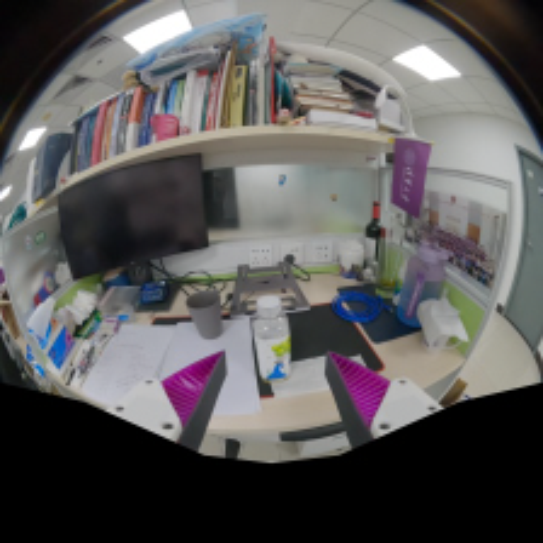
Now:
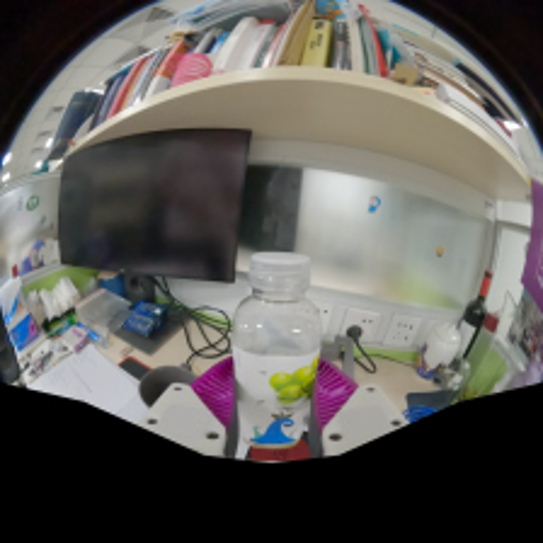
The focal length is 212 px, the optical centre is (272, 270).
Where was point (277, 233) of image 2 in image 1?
[224, 211]
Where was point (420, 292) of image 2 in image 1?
[327, 225]
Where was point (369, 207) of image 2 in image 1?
[279, 182]
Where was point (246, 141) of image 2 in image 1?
[198, 161]
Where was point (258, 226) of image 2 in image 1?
[214, 209]
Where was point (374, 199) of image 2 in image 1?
[281, 177]
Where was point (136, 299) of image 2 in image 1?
[141, 282]
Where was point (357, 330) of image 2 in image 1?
[291, 257]
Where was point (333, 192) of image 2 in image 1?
[256, 178]
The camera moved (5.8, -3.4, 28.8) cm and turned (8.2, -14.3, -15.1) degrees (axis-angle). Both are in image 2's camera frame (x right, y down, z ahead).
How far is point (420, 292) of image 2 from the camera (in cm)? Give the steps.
Match in image 1: (327, 225)
Lens distortion: too large to triangulate
Depth by eye ≈ 41.8 cm
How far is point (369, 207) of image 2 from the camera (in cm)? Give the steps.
Match in image 1: (279, 182)
Lens distortion: too large to triangulate
Depth by eye ≈ 40.3 cm
